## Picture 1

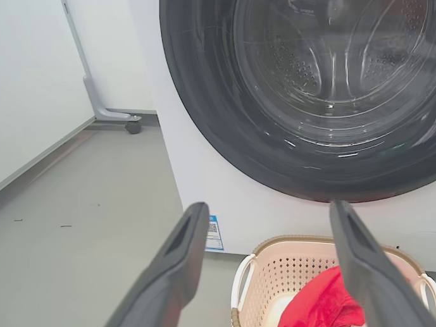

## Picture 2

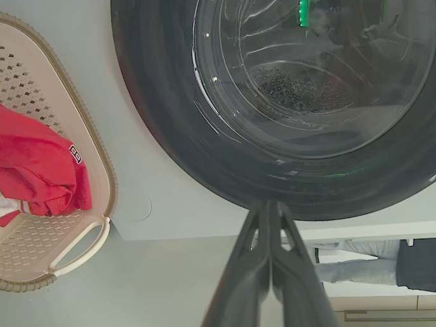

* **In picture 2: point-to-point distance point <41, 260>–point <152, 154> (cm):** 20.0
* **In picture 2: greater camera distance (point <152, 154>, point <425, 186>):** point <152, 154>
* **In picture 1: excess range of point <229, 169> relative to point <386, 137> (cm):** 13.8
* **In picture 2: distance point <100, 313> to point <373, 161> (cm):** 55.4
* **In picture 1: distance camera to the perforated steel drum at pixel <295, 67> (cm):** 47.0
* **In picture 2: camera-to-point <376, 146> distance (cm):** 38.5
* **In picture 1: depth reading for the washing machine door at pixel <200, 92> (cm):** 45.9
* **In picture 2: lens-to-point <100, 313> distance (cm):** 61.7
